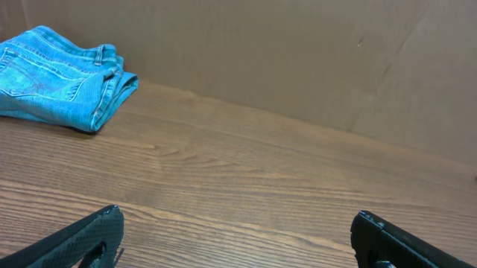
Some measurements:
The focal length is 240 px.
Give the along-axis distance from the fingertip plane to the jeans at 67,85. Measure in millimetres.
313 millimetres
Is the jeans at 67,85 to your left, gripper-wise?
yes
